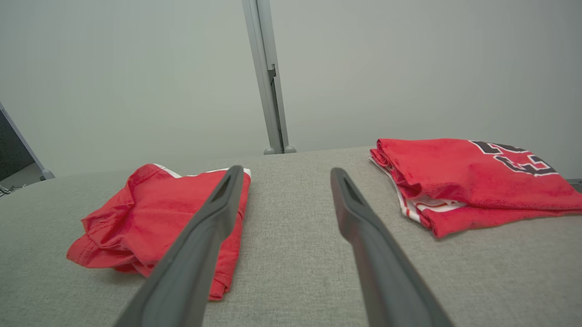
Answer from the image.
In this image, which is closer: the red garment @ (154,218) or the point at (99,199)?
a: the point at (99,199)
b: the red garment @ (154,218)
b: the red garment @ (154,218)
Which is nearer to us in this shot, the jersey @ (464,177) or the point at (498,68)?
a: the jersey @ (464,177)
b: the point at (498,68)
a: the jersey @ (464,177)
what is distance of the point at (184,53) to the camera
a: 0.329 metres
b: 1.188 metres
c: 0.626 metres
c: 0.626 metres
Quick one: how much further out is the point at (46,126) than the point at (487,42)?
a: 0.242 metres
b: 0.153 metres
a: 0.242 metres
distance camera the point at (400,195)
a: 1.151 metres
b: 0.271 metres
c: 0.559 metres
b: 0.271 metres
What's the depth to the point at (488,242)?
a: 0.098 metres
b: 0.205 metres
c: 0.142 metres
b: 0.205 metres
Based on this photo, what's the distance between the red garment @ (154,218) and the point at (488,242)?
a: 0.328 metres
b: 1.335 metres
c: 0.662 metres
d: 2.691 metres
a: 0.328 metres
